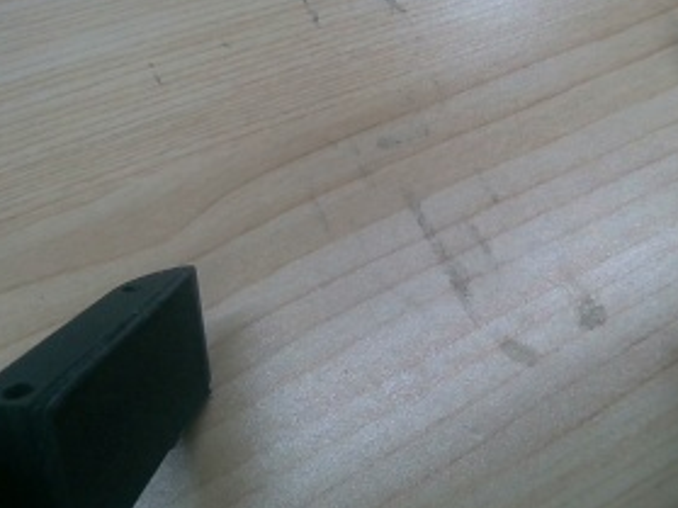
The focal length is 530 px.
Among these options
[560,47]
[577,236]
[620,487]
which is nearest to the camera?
[620,487]

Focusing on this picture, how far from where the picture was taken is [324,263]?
112mm

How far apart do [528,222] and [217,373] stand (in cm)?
7.1

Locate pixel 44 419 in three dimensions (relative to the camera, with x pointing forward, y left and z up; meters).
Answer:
(0.057, 0.030, -0.017)

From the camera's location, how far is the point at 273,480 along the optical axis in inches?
3.75

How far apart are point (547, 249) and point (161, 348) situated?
76mm

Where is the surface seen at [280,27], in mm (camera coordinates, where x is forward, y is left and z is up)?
(143, 15, 60)

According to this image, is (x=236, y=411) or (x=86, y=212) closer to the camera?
(x=236, y=411)

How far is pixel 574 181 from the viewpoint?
113 millimetres

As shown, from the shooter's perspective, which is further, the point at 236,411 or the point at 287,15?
the point at 287,15

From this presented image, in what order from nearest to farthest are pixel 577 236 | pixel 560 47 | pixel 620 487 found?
pixel 620 487 < pixel 577 236 < pixel 560 47

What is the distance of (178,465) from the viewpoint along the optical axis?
0.098 m

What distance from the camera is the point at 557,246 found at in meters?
0.107

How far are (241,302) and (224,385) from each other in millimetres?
17

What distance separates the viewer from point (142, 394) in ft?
0.240

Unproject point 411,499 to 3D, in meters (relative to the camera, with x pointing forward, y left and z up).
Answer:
(0.090, -0.013, -0.043)

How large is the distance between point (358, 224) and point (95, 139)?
0.221ft

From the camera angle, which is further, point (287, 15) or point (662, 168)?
point (287, 15)

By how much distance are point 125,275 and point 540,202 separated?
90 millimetres

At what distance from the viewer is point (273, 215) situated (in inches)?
4.66

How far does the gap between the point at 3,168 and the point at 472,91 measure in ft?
0.367

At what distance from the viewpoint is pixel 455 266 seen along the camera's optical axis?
0.108 m

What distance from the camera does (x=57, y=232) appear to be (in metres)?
0.123
